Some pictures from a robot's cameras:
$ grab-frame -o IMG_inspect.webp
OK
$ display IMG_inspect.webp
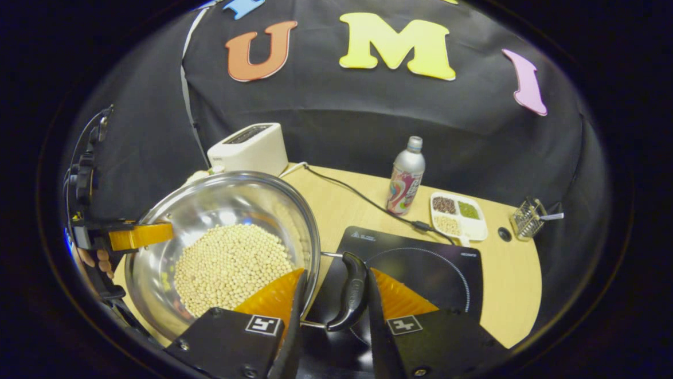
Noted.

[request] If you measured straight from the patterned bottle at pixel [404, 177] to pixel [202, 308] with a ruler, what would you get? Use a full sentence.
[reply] distance from the patterned bottle at pixel [404, 177] to pixel [202, 308] is roughly 41.5 centimeters
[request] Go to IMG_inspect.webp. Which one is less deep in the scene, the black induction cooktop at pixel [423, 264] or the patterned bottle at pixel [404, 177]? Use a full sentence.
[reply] Comparing the black induction cooktop at pixel [423, 264] and the patterned bottle at pixel [404, 177], the smaller distance from the camera belongs to the black induction cooktop.
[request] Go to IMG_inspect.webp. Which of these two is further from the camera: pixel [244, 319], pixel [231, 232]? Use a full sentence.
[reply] From the camera's viewpoint, the farther of pixel [244, 319] and pixel [231, 232] is pixel [231, 232].
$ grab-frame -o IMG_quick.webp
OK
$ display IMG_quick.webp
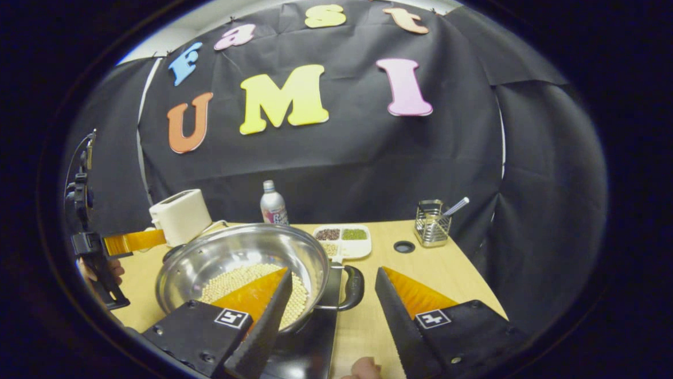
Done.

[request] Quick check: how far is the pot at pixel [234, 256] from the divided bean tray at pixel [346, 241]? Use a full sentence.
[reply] distance from the pot at pixel [234, 256] to the divided bean tray at pixel [346, 241] is roughly 27.6 centimeters
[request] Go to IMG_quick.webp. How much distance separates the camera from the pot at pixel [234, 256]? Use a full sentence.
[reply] The camera is separated from the pot at pixel [234, 256] by 30.4 centimeters.
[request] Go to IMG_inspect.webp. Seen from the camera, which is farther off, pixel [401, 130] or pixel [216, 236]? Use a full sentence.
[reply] For pixel [401, 130] versus pixel [216, 236], the deeper object is pixel [401, 130].
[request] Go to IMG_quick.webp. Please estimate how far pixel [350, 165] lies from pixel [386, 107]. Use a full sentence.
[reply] The actual distance between pixel [350, 165] and pixel [386, 107] is close to 27.8 centimeters.
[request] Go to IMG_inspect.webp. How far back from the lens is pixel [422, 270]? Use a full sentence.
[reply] The camera is separated from pixel [422, 270] by 24.6 centimeters.
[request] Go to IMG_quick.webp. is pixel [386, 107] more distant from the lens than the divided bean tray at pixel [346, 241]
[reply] Yes
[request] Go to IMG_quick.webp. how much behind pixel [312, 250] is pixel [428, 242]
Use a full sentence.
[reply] Depth-wise, pixel [428, 242] exceeds pixel [312, 250] by 13.3 centimeters.
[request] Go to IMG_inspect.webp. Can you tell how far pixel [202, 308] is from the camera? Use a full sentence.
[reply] Pixel [202, 308] sits 12.4 centimeters from the camera.
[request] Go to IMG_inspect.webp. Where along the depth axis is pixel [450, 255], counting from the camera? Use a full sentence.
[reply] The z-distance from the camera to pixel [450, 255] is 26.4 centimeters.
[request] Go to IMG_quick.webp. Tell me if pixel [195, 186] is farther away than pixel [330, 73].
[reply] Yes
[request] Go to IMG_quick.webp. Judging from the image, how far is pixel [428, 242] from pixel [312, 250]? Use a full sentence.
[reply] The direct distance between pixel [428, 242] and pixel [312, 250] works out to 29.9 centimeters.
